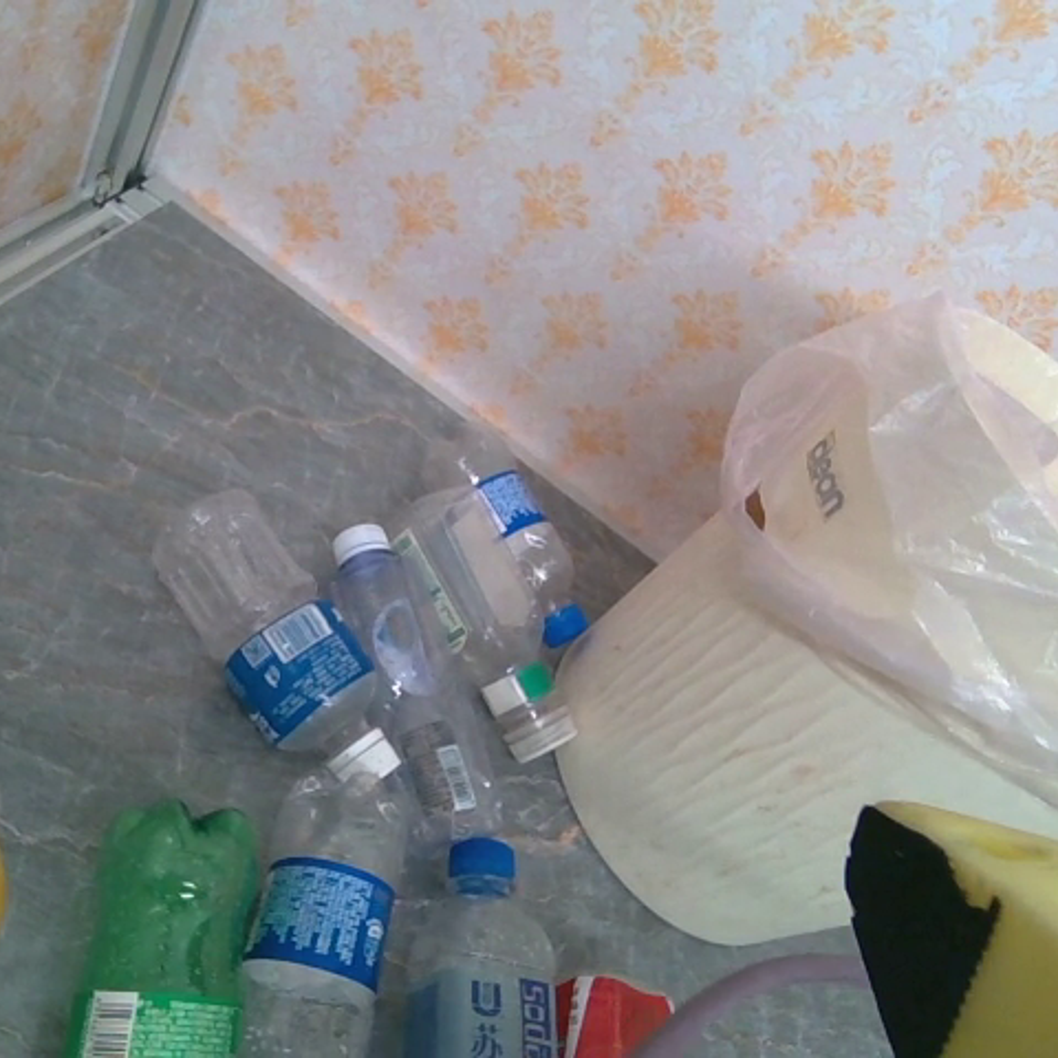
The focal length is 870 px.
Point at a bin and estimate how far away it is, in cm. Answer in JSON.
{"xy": [750, 750], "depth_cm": 41.1}
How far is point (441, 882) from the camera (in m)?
0.43
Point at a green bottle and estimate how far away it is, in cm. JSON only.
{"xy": [166, 926], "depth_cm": 31.2}
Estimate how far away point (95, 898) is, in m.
0.32
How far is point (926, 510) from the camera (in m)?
0.32
